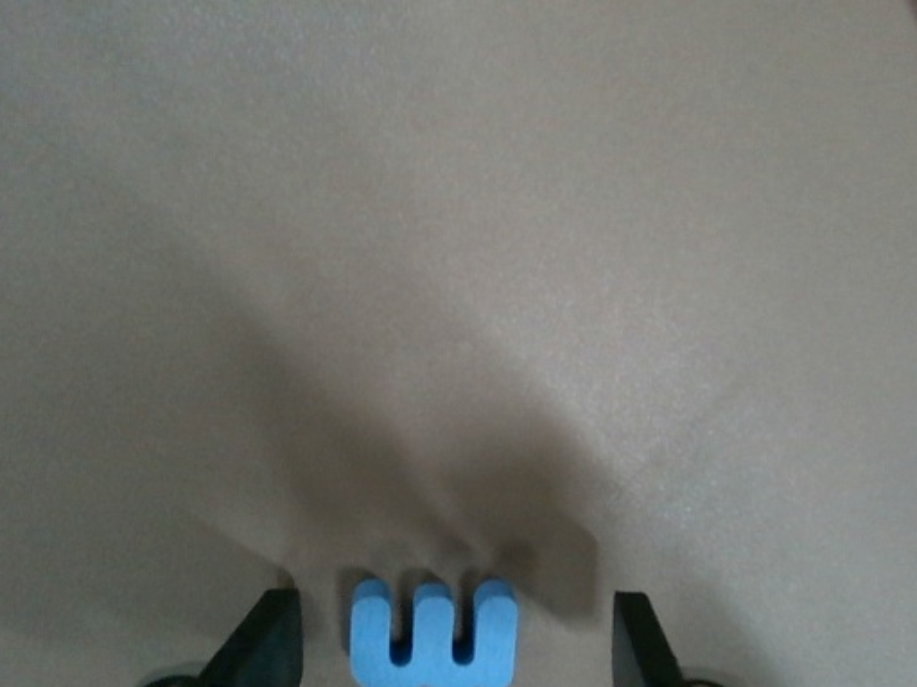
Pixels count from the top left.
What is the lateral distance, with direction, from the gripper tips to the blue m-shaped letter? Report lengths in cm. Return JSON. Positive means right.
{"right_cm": -0.5}
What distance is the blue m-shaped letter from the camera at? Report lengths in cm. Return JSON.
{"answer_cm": 15.2}
